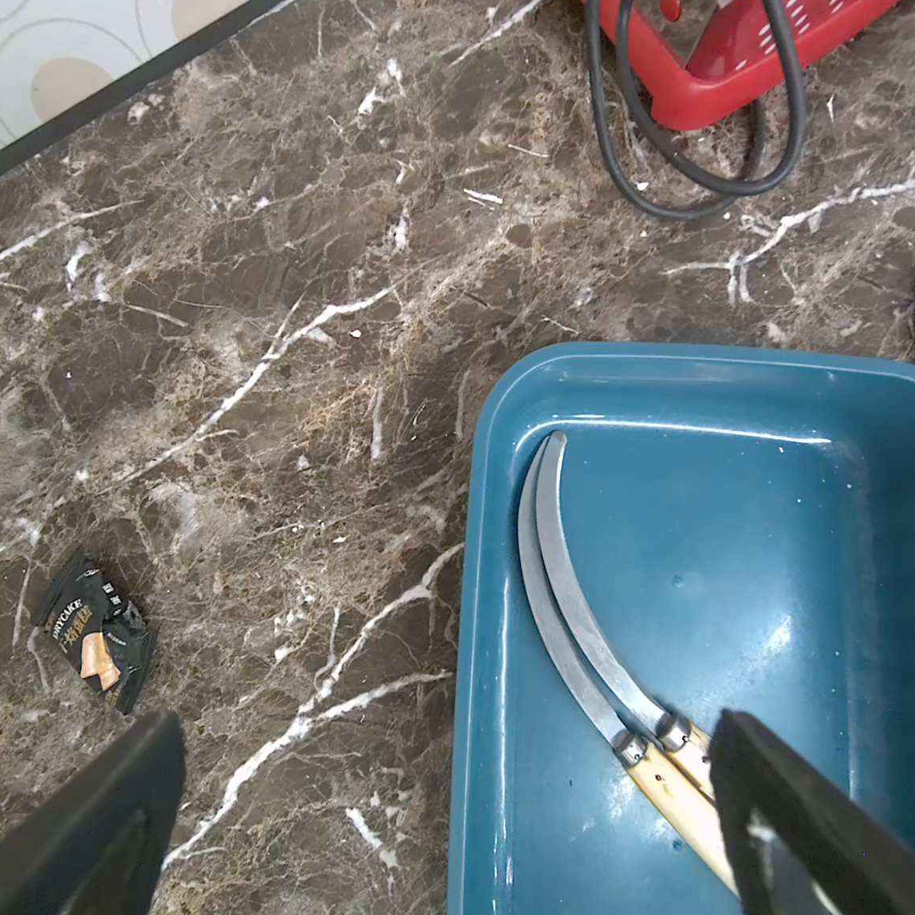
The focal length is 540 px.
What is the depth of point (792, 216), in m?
0.344
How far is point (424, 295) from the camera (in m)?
0.343
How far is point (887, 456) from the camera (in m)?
0.297
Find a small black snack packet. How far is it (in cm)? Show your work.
Position in the image: (91, 621)
Edges: (51, 585), (144, 678)
Size in the image = sqrt((144 - 51)^2 + (678 - 585)^2) = 132 px
Real size: about 7.7 cm
Distance = focal length * real size / size in the image = 540 * 7.7 / 132 = 31.5 cm
